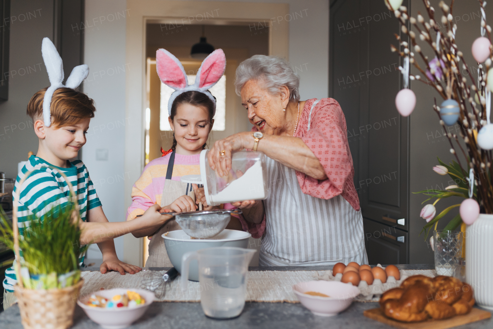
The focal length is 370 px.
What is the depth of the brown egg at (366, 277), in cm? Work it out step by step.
Opposite edges: (367, 269), (367, 284)
Actual span ≈ 3.5 cm
Span in the image = 284 − 269 = 15 px
Depth = focal length × actual span ÷ span in the image = 370 × 3.5 ÷ 15 = 86.3 cm
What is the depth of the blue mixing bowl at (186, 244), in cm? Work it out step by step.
Opposite edges: (161, 236), (250, 235)
Actual span ≈ 21.7 cm
Span in the image = √((250 − 161)² + (236 − 235)²) = 89 px
Depth = focal length × actual span ÷ span in the image = 370 × 21.7 ÷ 89 = 90.2 cm
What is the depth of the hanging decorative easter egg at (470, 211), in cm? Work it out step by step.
Opposite edges: (469, 198), (469, 225)
Actual span ≈ 5.3 cm
Span in the image = 225 − 198 = 27 px
Depth = focal length × actual span ÷ span in the image = 370 × 5.3 ÷ 27 = 72.6 cm
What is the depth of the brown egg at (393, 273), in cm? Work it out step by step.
Opposite edges: (395, 266), (395, 279)
Actual span ≈ 3.4 cm
Span in the image = 279 − 266 = 13 px
Depth = focal length × actual span ÷ span in the image = 370 × 3.4 ÷ 13 = 96.8 cm
